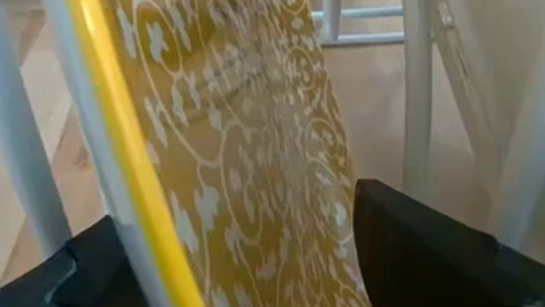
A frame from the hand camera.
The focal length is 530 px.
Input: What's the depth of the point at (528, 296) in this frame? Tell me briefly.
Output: Its depth is about 6.4 centimeters.
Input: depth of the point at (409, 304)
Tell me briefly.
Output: The camera is 8.5 centimeters from the point at (409, 304).
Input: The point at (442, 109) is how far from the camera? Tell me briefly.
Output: The point at (442, 109) sits about 26.2 centimeters away.
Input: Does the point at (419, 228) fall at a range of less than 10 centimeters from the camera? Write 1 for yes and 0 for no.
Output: 1
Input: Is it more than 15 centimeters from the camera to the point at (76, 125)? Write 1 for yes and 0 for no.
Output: 1
